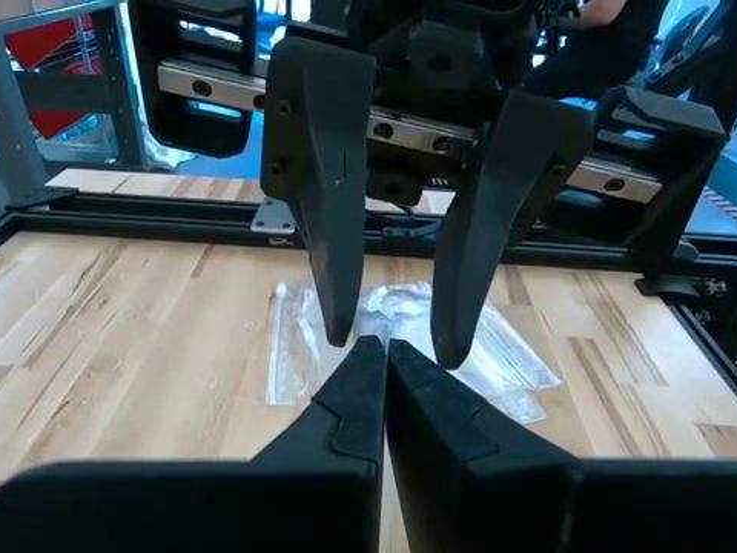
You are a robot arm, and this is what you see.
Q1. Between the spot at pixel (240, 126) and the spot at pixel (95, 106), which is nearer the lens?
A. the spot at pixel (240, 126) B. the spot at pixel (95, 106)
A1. A

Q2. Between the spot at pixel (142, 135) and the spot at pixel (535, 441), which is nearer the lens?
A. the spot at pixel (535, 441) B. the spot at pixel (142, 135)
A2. A

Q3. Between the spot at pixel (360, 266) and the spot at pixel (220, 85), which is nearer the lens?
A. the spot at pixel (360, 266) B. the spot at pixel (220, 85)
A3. A

